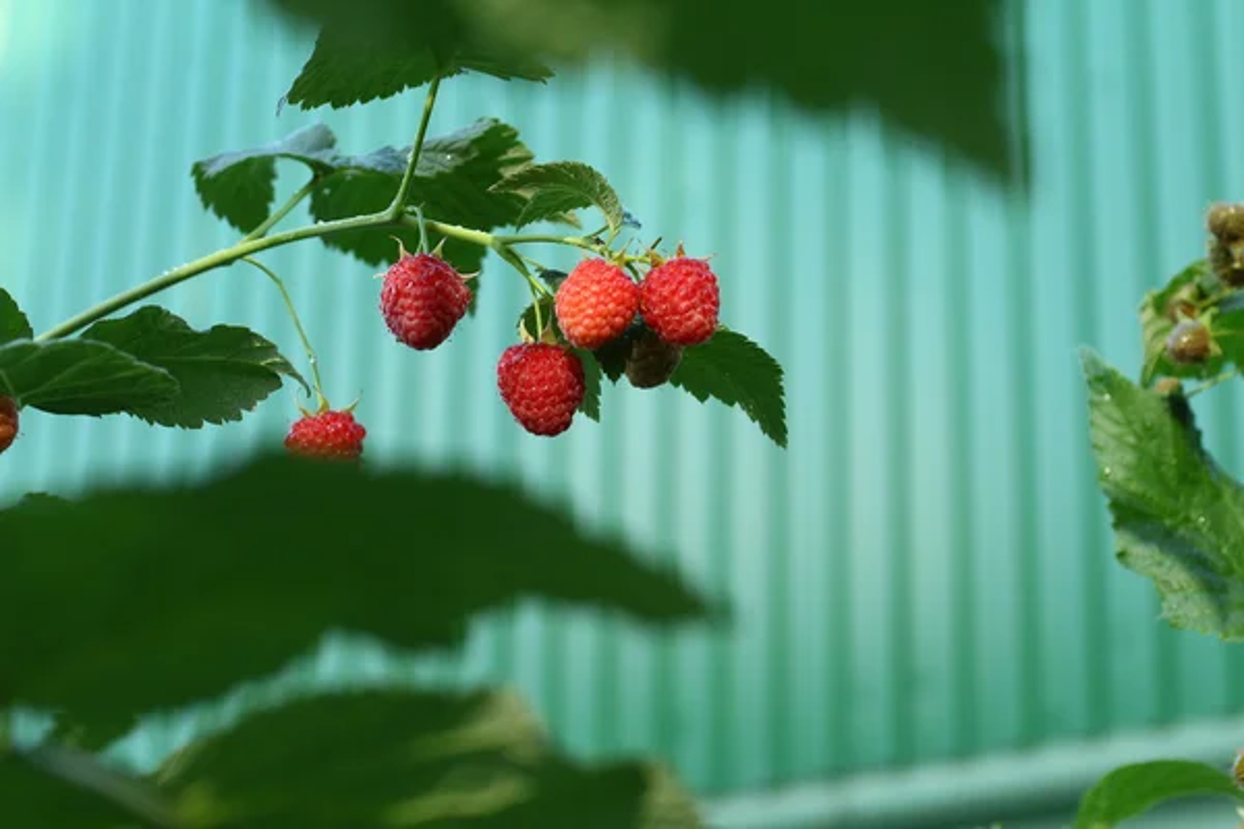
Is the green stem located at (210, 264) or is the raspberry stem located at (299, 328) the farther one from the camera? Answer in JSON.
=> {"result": "raspberry stem"}
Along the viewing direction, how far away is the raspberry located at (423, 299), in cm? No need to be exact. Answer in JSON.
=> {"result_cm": 51}
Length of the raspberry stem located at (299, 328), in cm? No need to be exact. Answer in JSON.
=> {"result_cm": 4}
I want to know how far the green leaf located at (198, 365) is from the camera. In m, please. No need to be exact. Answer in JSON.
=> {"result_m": 0.48}
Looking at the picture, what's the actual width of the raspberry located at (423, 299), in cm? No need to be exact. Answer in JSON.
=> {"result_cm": 2}
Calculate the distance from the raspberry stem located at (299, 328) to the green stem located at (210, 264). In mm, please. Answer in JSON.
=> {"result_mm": 79}
